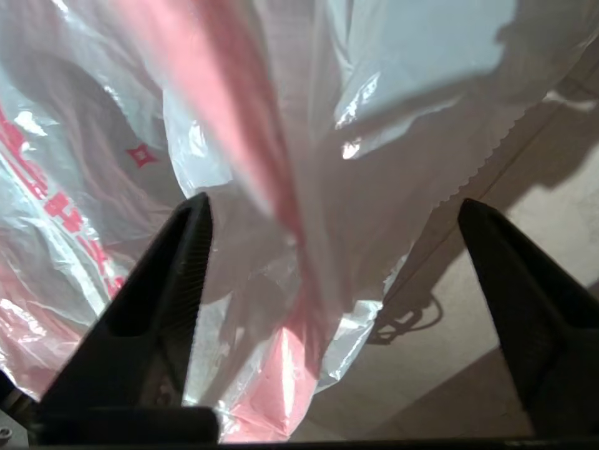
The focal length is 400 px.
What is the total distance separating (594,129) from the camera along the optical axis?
372 millimetres

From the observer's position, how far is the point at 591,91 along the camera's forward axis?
355mm

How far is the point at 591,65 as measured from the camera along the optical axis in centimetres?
34.3

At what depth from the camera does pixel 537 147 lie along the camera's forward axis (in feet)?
1.315

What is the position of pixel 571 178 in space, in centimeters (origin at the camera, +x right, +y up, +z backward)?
(28.1, 4.8, -40.7)

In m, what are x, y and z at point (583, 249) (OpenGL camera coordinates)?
(0.323, -0.028, -0.448)

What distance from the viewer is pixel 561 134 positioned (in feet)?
1.264

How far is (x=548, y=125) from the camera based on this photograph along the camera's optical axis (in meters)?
0.386

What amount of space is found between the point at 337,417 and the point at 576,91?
0.725 m

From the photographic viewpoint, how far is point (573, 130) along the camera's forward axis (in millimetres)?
379

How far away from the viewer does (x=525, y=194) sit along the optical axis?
43.4 centimetres

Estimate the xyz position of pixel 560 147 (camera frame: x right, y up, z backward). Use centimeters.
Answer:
(26.0, 7.7, -39.3)

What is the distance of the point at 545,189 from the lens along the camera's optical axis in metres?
0.423
